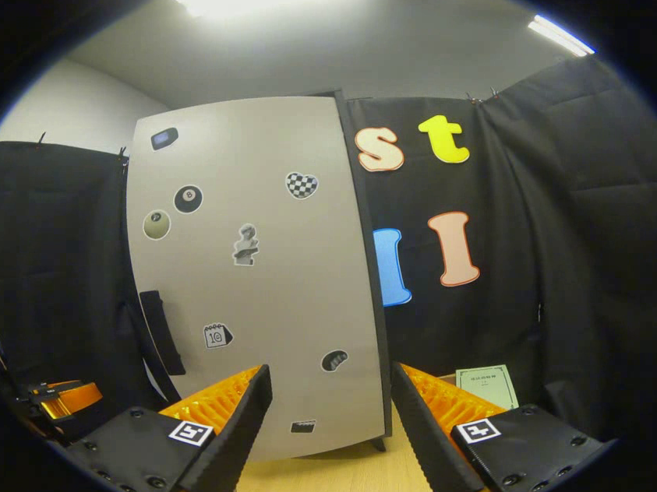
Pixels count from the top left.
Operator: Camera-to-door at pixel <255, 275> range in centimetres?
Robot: 34.9 centimeters
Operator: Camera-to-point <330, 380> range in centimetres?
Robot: 37.1 centimeters
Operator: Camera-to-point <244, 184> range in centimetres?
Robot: 35.0 centimeters
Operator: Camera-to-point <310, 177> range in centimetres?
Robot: 38.3 centimeters
